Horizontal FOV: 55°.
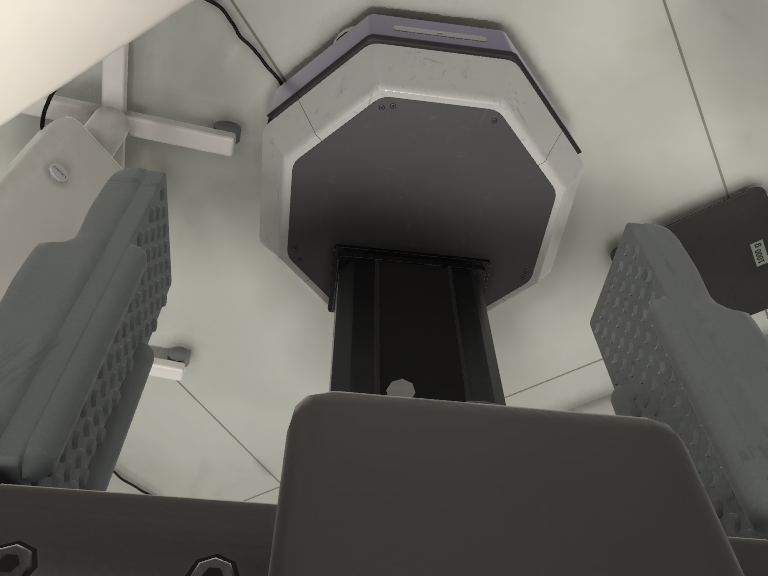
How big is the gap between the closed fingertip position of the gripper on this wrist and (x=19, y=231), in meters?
0.81

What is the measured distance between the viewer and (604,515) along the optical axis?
1.95 inches

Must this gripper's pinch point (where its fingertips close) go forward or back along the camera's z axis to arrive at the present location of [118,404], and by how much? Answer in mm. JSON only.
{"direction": "back", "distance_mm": 34}

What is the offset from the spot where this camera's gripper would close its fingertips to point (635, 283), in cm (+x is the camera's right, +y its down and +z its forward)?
(4.8, 0.7, -1.2)

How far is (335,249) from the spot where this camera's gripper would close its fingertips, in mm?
982

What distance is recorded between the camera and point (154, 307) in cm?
14.4

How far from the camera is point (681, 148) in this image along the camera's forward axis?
4.338ft

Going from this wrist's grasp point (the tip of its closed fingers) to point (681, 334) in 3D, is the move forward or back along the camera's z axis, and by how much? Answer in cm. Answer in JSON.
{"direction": "back", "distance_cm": 3.4}

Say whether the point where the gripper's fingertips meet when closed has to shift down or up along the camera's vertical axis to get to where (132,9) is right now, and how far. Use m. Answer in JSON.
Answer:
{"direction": "up", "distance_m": 0.144}

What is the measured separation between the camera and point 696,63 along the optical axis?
123.1 centimetres

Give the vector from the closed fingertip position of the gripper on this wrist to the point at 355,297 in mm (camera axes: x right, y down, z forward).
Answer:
(-43, 21, 893)

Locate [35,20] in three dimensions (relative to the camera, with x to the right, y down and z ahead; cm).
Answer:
(-19.2, -14.7, 40.2)

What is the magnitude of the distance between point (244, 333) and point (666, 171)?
905 millimetres

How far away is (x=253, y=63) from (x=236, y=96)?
2.65 inches

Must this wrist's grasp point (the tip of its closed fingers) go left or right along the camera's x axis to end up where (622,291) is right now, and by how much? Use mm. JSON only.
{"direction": "right", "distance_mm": 48}

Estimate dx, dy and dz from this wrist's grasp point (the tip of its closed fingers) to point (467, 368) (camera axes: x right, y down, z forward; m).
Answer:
(0.107, 0.113, 0.799)

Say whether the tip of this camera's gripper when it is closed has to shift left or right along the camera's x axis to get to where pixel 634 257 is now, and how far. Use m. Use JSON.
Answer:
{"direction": "right", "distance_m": 0.048}

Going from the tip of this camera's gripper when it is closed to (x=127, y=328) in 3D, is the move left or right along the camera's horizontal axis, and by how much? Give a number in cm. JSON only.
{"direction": "left", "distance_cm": 4.6}

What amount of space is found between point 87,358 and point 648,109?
4.330 feet

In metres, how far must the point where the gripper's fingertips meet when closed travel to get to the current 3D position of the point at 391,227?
0.97
